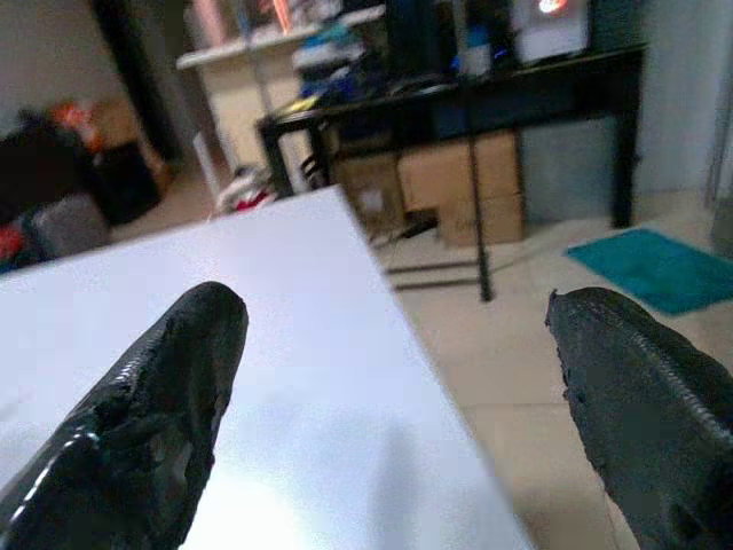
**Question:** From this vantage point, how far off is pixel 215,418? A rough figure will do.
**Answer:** 0.08 metres

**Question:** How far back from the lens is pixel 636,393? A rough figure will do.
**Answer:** 0.07 metres

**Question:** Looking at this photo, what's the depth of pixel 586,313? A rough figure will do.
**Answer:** 0.08 metres

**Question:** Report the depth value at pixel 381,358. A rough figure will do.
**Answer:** 0.33 metres

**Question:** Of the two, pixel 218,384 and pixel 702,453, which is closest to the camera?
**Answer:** Pixel 702,453

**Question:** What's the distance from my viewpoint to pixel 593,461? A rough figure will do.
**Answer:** 0.09 metres

